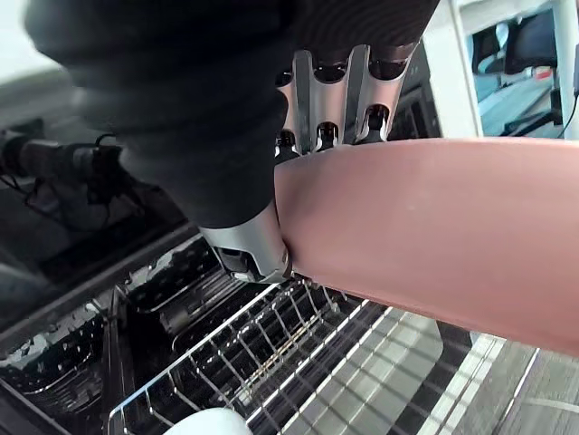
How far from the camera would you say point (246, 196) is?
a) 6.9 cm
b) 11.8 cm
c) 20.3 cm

a

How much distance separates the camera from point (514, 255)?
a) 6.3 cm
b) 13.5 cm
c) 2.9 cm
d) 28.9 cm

a

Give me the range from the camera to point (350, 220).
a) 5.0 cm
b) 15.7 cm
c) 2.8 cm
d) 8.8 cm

d

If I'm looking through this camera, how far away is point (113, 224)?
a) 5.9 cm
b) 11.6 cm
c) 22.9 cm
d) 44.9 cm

c

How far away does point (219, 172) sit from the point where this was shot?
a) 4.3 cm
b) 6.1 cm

b

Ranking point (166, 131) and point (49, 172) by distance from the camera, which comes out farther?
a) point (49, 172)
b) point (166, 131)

a

